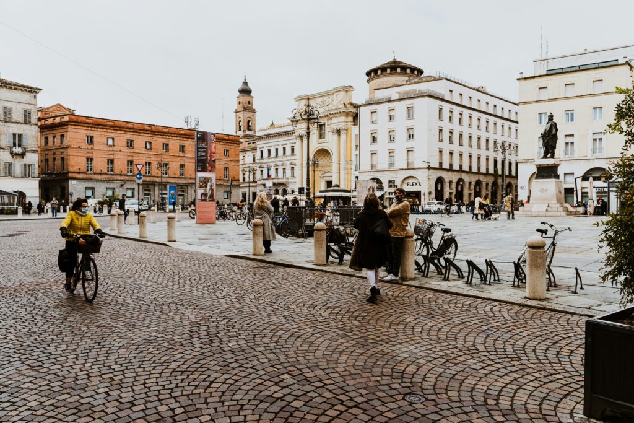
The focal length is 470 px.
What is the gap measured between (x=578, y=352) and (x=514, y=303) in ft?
7.37

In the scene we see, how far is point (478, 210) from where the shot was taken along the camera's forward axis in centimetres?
3125

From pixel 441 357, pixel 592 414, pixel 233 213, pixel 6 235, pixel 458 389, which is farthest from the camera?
pixel 233 213

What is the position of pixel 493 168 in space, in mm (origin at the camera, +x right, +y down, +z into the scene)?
(27796, -6718, 73750)

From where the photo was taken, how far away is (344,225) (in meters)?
17.4

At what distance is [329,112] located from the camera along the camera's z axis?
2825 inches

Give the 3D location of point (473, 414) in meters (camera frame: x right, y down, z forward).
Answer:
(1.17, 1.52, 3.52)

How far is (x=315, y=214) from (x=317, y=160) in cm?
5661

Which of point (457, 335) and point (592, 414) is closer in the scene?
point (592, 414)

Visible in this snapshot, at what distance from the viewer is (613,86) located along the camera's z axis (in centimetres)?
4869

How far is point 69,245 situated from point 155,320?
8.57 feet

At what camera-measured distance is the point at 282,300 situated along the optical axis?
289 inches

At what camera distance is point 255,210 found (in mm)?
13906

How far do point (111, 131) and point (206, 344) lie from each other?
6631 centimetres

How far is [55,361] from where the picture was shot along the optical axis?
4566mm

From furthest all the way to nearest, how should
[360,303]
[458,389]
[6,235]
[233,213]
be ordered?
1. [233,213]
2. [6,235]
3. [360,303]
4. [458,389]

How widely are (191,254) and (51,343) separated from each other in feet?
26.9

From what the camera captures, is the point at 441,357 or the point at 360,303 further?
the point at 360,303

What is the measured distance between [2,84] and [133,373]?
2292 inches

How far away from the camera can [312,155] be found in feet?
251

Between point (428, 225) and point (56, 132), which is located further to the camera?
point (56, 132)

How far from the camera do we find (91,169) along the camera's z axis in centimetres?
6269

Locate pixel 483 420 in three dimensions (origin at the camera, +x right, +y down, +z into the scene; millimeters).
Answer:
(1212, 1521, 3420)
